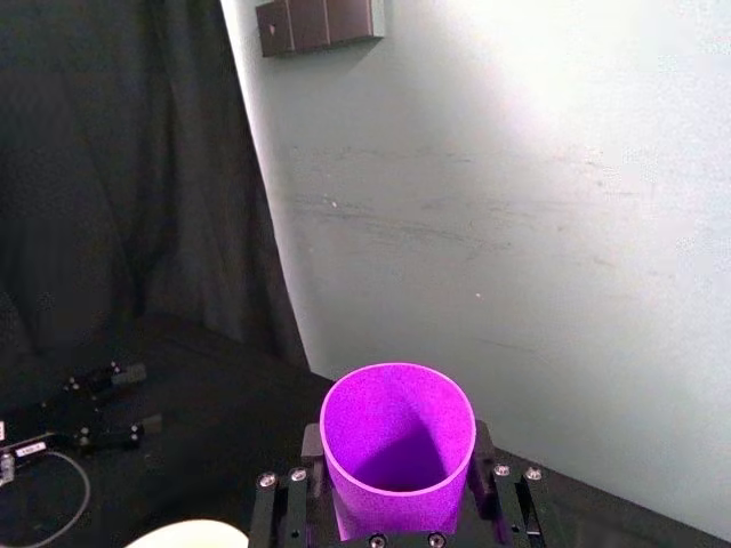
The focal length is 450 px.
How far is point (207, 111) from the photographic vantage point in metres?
0.906

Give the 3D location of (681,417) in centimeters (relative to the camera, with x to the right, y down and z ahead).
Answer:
(46.9, 21.1, 66.0)

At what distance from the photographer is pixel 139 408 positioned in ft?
2.097

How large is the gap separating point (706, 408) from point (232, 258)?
894mm

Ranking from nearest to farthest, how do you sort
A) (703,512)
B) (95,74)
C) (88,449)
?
(88,449), (703,512), (95,74)

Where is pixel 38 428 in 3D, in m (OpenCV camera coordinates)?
(-0.311, 0.147, 0.424)

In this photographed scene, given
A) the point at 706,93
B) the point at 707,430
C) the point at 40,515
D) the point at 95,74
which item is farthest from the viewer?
the point at 95,74

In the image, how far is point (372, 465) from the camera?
0.174 metres

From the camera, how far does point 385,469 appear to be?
17.5 centimetres

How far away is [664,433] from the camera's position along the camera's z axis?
684mm

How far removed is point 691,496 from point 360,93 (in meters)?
0.853

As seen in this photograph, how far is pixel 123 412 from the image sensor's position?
63.1 centimetres

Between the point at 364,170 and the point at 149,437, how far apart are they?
0.566m

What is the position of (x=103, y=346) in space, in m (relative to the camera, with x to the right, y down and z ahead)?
(-0.479, 0.131, 0.818)

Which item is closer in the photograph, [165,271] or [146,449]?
[146,449]

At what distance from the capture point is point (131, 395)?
67.0 centimetres

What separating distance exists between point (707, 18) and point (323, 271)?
2.481 ft

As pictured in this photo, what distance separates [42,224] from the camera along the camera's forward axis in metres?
0.769

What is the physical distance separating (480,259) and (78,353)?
0.735m

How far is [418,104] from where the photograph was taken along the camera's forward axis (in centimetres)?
74.0

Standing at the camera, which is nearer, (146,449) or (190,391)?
(146,449)

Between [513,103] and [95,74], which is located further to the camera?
[95,74]

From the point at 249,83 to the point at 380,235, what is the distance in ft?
1.440
